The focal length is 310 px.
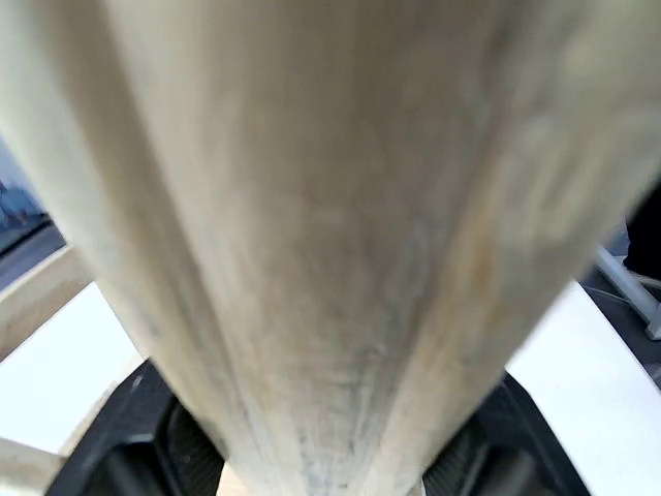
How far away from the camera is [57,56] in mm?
37

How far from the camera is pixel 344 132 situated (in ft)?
0.12

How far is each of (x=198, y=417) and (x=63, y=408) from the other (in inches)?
10.32

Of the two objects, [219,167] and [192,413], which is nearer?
[219,167]

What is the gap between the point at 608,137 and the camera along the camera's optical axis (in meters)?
0.04

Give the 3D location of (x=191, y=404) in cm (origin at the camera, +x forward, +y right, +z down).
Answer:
(6.0, -2.6, 2.6)

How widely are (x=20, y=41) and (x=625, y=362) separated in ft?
1.06

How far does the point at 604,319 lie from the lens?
0.25 meters

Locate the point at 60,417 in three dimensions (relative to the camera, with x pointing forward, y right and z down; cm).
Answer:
(23.2, -20.1, 11.0)

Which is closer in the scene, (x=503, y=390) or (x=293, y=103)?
(x=293, y=103)

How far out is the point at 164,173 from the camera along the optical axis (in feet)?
0.13

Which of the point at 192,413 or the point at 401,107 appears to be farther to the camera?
the point at 192,413

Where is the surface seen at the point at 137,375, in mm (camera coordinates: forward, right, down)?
(62, -38, 20)

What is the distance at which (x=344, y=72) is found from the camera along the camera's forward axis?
0.03m

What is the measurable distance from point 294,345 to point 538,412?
0.05 metres

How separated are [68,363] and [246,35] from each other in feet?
1.13

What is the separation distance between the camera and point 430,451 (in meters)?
0.06

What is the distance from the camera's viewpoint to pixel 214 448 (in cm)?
6.7

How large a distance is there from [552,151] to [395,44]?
0.88 inches

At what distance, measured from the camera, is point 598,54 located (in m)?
0.03

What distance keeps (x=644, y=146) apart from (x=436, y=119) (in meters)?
0.03
